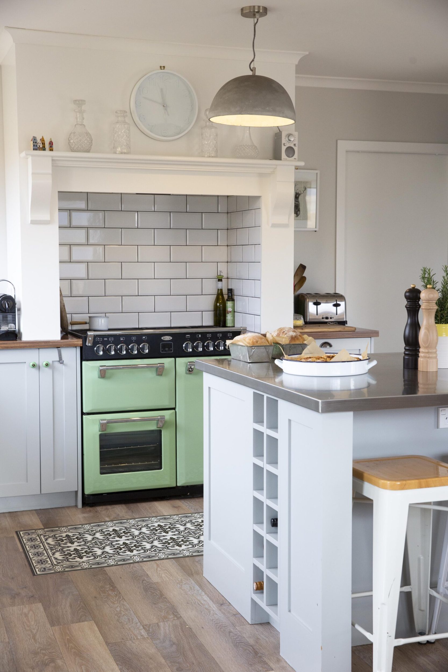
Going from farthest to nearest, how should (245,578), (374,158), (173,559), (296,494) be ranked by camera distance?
(374,158)
(173,559)
(245,578)
(296,494)

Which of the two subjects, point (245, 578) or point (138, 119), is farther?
point (138, 119)

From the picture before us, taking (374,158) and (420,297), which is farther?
(374,158)

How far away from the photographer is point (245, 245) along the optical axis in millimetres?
4441

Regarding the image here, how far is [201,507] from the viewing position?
4023mm

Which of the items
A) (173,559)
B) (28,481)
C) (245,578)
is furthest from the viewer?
(28,481)

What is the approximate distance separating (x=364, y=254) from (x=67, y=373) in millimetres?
2351

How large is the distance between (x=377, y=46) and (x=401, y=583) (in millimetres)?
2999

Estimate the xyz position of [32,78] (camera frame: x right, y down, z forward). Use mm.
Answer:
(-1022, -1370, 3770)

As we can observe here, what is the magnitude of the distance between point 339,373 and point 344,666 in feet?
3.06

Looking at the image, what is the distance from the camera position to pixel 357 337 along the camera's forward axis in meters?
4.50

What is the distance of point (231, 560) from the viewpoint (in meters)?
2.81

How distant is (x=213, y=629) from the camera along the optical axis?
2.62 meters

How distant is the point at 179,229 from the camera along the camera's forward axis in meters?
4.60

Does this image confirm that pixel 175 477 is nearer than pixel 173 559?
No

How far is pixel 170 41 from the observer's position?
154 inches

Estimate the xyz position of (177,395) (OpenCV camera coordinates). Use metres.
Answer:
(-0.27, 0.35, 4.14)

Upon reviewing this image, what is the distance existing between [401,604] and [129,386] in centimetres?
202

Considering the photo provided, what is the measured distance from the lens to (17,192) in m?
3.90

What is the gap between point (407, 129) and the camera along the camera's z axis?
202 inches

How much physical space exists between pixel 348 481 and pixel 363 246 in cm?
323

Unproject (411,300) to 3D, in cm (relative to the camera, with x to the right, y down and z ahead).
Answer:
(71, -13, 267)

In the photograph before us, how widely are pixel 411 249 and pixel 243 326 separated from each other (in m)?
1.55
